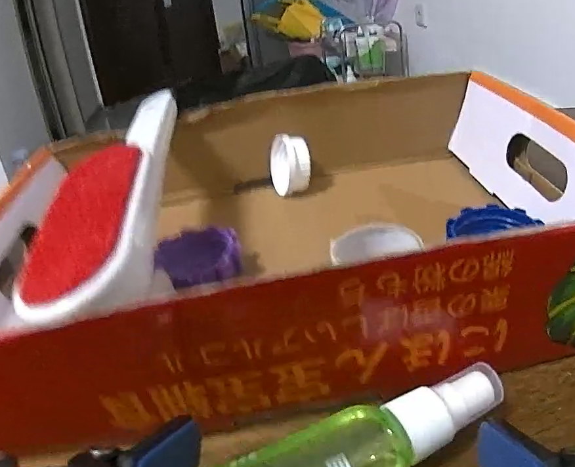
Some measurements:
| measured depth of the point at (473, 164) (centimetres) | 33 |
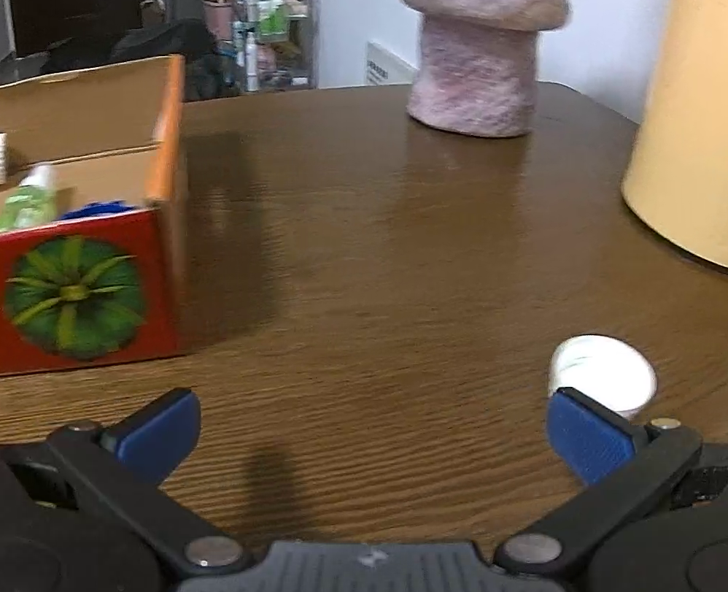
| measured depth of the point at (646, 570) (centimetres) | 5 |
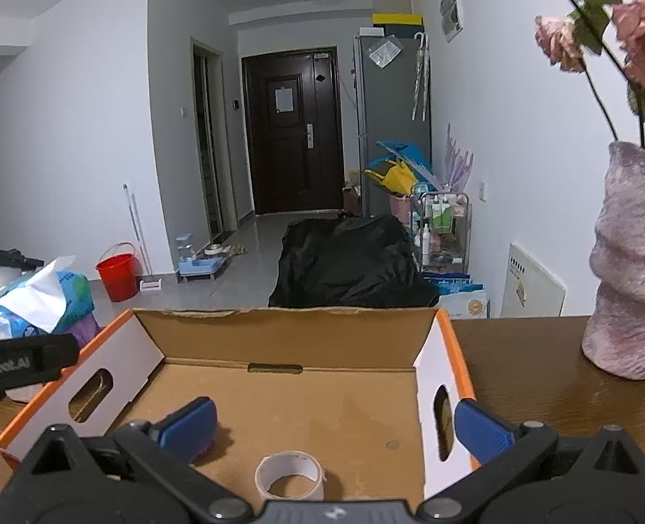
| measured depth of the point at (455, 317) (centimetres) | 148 |
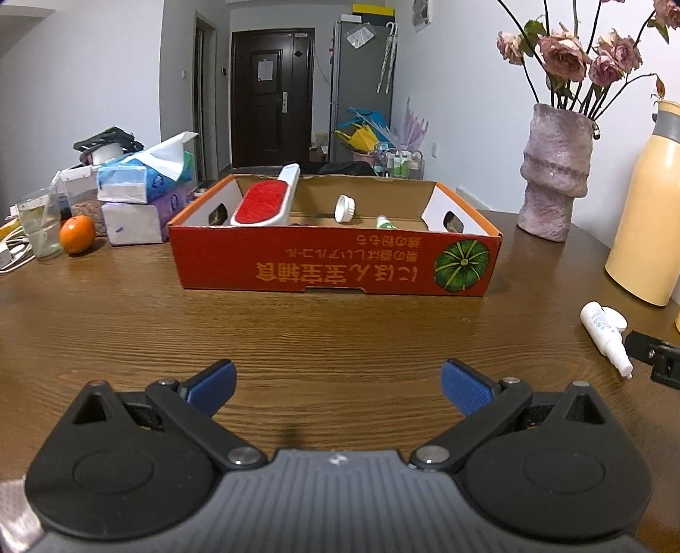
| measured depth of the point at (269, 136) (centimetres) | 433 |
